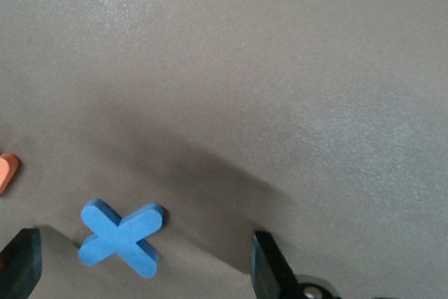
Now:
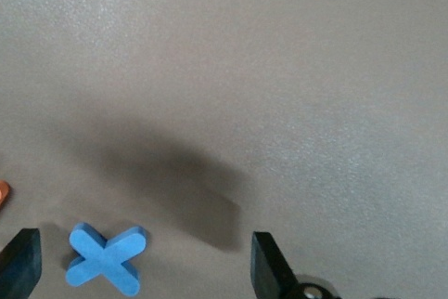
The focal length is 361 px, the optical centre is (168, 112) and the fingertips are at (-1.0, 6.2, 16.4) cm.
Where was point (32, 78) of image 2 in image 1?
[42, 52]
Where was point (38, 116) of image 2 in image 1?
[48, 87]
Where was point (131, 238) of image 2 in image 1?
[146, 215]
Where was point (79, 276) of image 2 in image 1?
[92, 254]
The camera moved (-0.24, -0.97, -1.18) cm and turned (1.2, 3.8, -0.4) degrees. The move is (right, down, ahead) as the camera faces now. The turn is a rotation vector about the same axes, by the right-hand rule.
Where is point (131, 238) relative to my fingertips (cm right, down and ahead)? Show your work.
Match in image 1: (146, 215)
Lens distortion: small
Corrected for the turn = (146, 215) rotated by (-1.2, -3.8, 0.4) degrees = (121, 224)
Shift in y = 224 − 238 = -14 px
Pixels from centre = 224 − 112 = 112 px
Depth = (focal length × move down − pixels from centre × move ahead) ÷ shift = (361 × (-0.97) − 112 × (-1.18)) ÷ (-14) = (-350.17 − (-132.16)) ÷ (-14) = -218.01 ÷ (-14) = 15.6 cm
Right of the camera = (x − centre x) × depth ÷ focal length = (131 − 168) × 15.6 ÷ 361 = -1.6 cm
Down from the camera = (y − centre y) × depth ÷ focal length = (238 − 112) × 15.6 ÷ 361 = 5.4 cm
From the fingertips = (right, down, depth) − fingertips = (-1.6, 5.4, 15.6) − (-1.0, 6.2, 16.4) = (-0.6, -0.8, -0.8) cm
Would the fingertips close on that exact spot? yes
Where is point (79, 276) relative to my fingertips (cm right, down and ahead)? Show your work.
Match in image 1: (92, 254)
Lens distortion: small
Corrected for the turn = (92, 254) rotated by (-1.2, -3.8, 0.4) degrees = (65, 265)
Shift in x = 65 − 79 = -14 px
Pixels from centre = 65 − 168 = -103 px
Depth = (focal length × move right − pixels from centre × move ahead) ÷ shift = (361 × (-0.24) − (-103) × (-1.18)) ÷ (-14) = (-86.64 − 121.54) ÷ (-14) = -208.18 ÷ (-14) = 14.9 cm
Right of the camera = (x − centre x) × depth ÷ focal length = (79 − 168) × 14.9 ÷ 361 = -3.7 cm
Down from the camera = (y − centre y) × depth ÷ focal length = (276 − 112) × 14.9 ÷ 361 = 6.8 cm
From the fingertips = (right, down, depth) − fingertips = (-3.7, 6.8, 14.9) − (-1.0, 6.2, 16.4) = (-2.7, 0.6, -1.5) cm
Would the fingertips close on that exact spot? maybe
